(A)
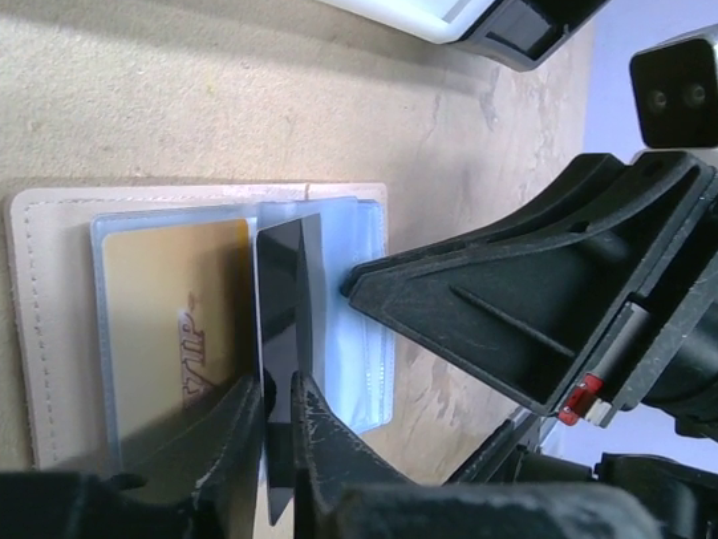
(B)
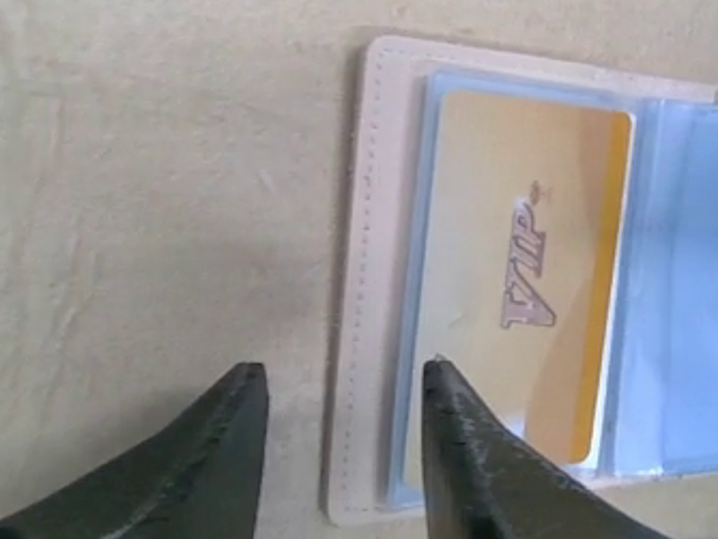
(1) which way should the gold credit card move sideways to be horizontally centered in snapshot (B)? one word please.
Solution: left
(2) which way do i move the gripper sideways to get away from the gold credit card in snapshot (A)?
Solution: right
